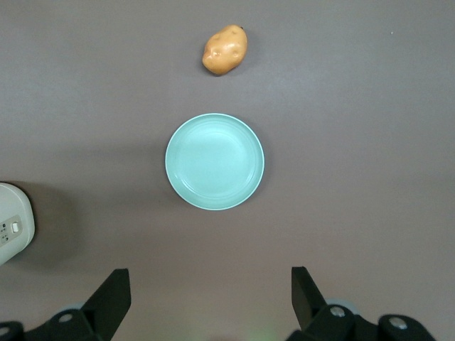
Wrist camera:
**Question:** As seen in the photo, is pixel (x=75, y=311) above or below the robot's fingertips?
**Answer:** Pixel (x=75, y=311) appears below the robot's fingertips in the photo.

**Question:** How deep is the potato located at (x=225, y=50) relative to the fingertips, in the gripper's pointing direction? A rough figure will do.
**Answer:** The forward distance from the fingertips along the gripper's pointing direction to the potato located at (x=225, y=50) is 36 centimetres.

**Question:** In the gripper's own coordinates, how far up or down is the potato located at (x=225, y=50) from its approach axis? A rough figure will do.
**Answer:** In the gripper frame, the vertical correction needed to align with the potato located at (x=225, y=50) is 22 centimetres up.

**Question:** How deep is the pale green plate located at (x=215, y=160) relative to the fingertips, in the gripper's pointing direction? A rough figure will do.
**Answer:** The forward distance from the fingertips along the gripper's pointing direction to the pale green plate located at (x=215, y=160) is 42 centimetres.

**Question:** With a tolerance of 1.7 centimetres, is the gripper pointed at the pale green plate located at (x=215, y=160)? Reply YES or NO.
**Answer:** NO

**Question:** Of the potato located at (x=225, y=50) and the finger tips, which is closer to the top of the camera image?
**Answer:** The potato located at (x=225, y=50) is closer to the top edge than the finger tips.

